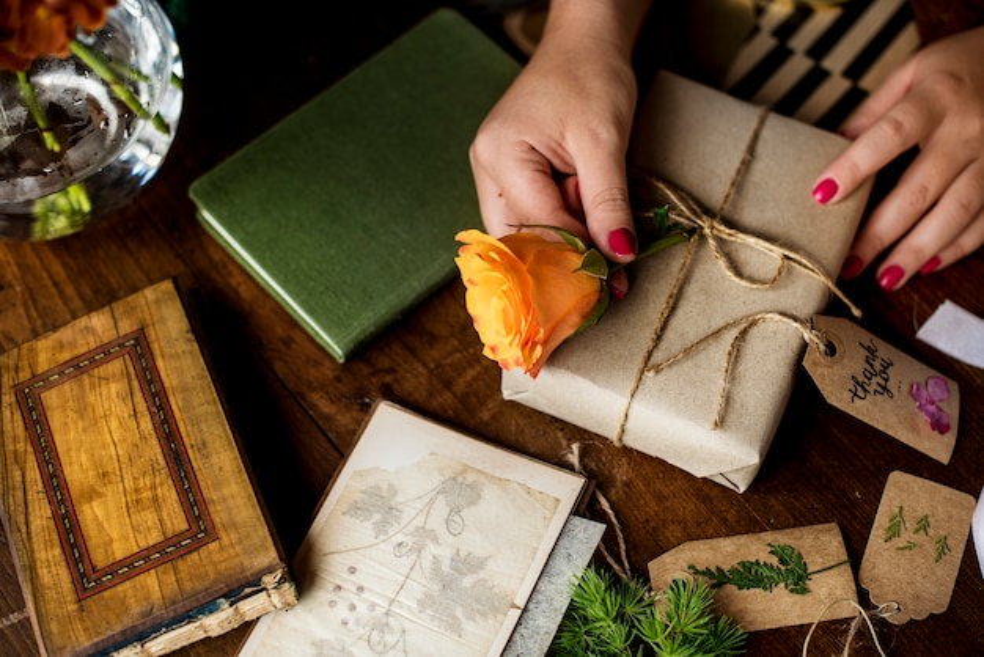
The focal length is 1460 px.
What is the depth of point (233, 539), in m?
0.712
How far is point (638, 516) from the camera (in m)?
0.751
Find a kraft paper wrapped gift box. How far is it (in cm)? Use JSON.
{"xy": [706, 293], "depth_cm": 74.6}
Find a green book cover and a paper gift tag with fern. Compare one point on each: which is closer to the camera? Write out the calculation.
Green book cover: pixel (362, 183), depth ≈ 82.5 cm
Paper gift tag with fern: pixel (769, 576), depth ≈ 72.9 cm
Depths: 72.9 < 82.5
Closer: paper gift tag with fern
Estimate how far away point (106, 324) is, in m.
0.764
